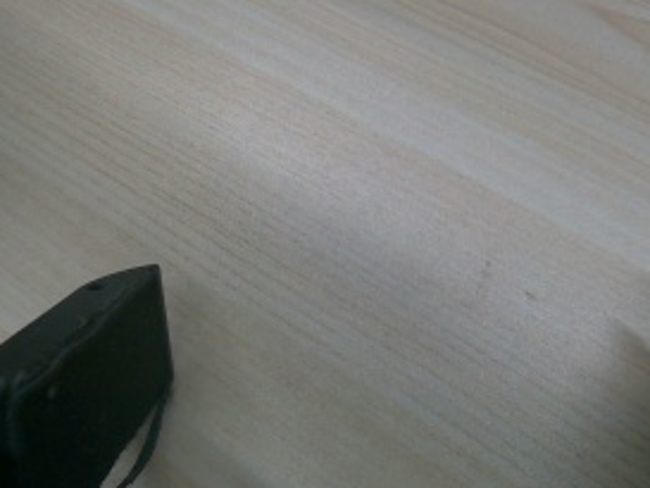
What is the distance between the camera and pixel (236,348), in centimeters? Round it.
10 cm.
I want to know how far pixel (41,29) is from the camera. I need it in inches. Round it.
6 in from the camera.
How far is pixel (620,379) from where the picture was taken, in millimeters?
It's roughly 91 mm from the lens.
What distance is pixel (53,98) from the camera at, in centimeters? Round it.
Roughly 13 cm.
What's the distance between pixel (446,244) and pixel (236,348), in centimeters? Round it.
Roughly 5 cm.
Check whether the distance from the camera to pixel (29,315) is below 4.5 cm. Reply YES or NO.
NO
